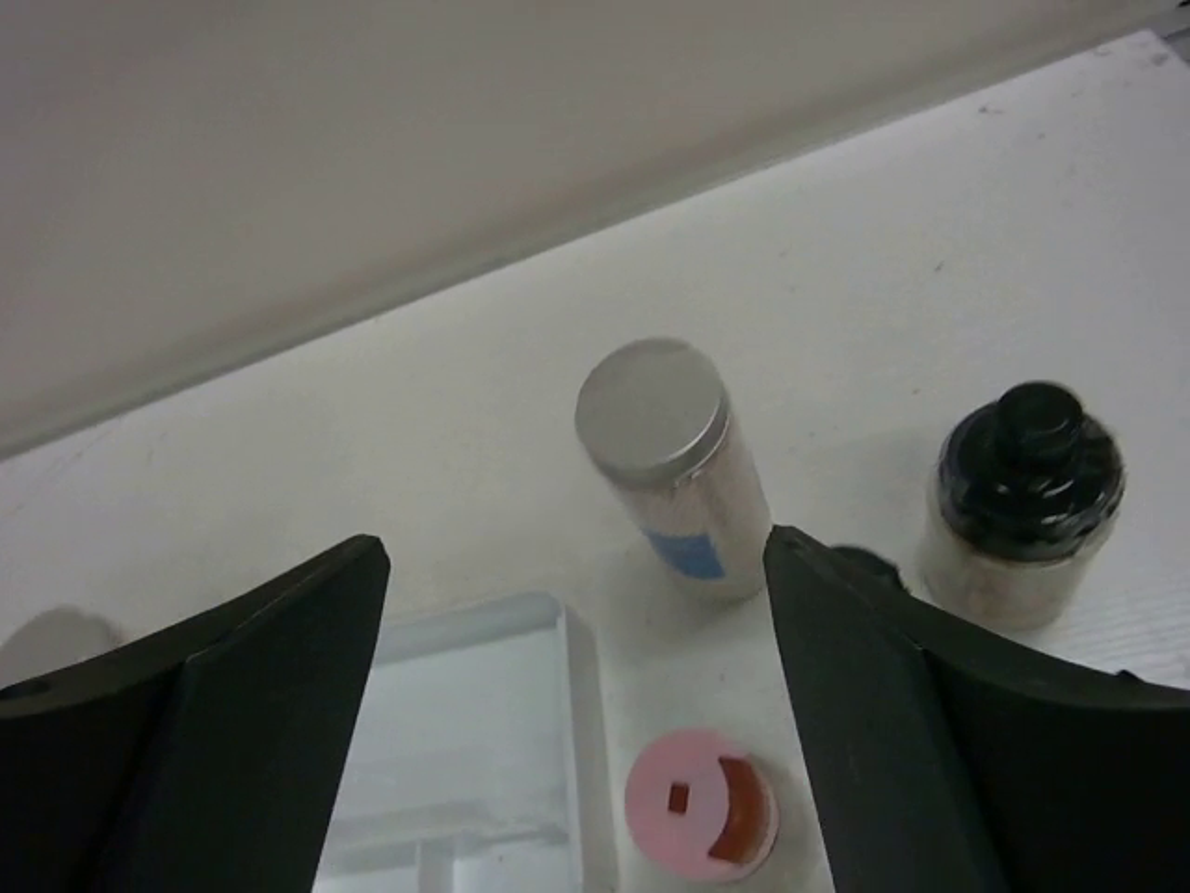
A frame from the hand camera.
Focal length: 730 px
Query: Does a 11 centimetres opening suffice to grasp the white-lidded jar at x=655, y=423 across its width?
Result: yes
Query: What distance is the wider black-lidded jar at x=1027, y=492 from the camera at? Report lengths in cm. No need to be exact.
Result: 24 centimetres
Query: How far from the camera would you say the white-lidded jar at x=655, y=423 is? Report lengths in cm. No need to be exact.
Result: 27 centimetres
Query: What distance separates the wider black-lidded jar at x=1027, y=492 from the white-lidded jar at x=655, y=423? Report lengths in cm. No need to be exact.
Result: 13 centimetres
